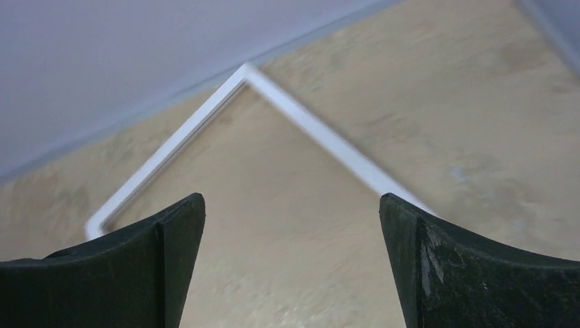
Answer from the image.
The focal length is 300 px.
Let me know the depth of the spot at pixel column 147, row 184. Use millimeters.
about 440 millimeters

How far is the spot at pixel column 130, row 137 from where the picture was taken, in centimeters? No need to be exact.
about 48 centimeters

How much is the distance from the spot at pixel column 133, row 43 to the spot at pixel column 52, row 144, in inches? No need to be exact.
about 10 inches

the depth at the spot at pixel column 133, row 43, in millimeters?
about 388 millimeters

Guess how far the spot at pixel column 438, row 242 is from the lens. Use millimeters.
about 89 millimeters

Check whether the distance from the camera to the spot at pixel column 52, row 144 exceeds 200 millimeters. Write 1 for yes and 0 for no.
1

